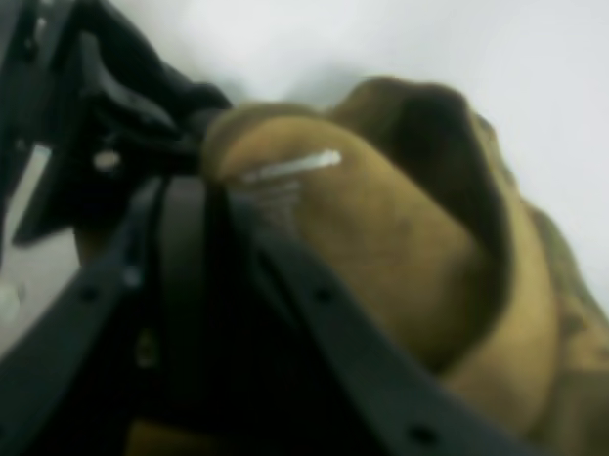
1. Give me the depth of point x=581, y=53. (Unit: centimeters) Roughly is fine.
Its depth is about 21 centimeters.
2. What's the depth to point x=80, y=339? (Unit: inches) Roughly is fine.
Estimated at 3 inches.
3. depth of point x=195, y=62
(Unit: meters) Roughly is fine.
Depth: 0.22 meters.
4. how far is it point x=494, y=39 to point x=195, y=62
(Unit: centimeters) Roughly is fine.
Around 11 centimeters, point to point.
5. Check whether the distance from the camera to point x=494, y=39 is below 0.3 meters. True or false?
True.
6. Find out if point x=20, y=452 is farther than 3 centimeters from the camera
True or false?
True.
